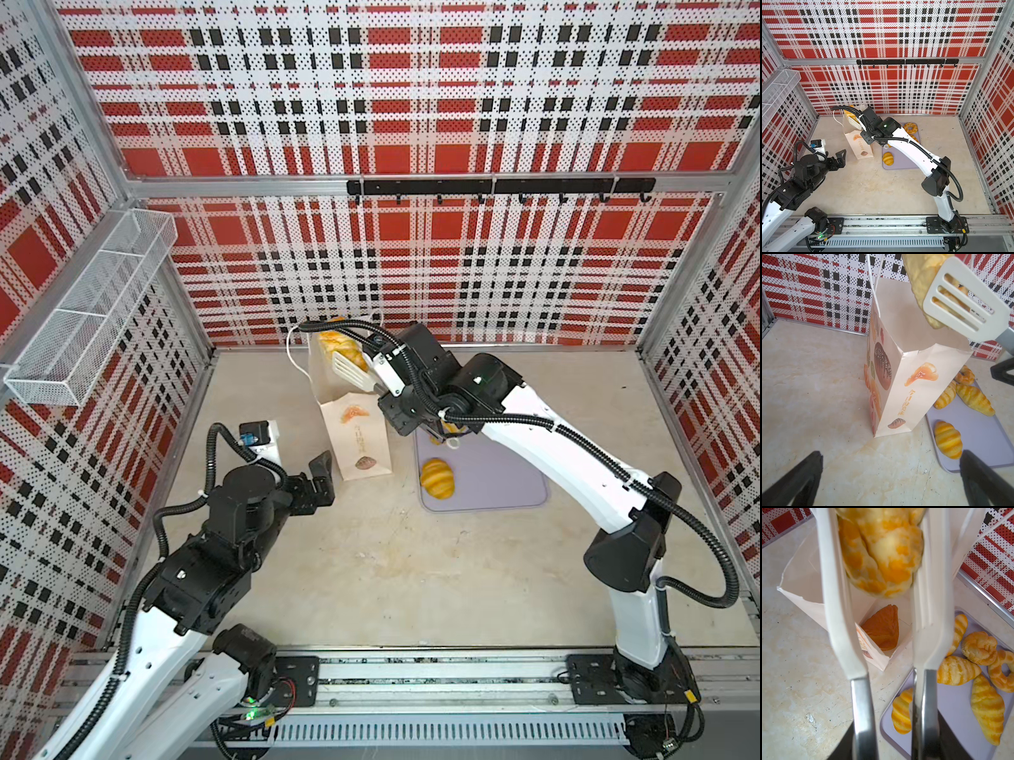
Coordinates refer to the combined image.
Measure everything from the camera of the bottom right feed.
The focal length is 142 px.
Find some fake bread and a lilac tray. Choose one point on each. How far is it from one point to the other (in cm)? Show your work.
Fake bread: at (987, 708), depth ≈ 32.7 cm
Lilac tray: at (953, 704), depth ≈ 36.2 cm
Offset across the image ≈ 6.5 cm
Depth offset = 36.2 − 32.7 = 3.5 cm
Distance = √(offset across the image² + depth offset²) = √(6.5² + 3.5²) = 7.4 cm
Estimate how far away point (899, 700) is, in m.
0.32
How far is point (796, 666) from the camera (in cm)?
33.8
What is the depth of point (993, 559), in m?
0.42
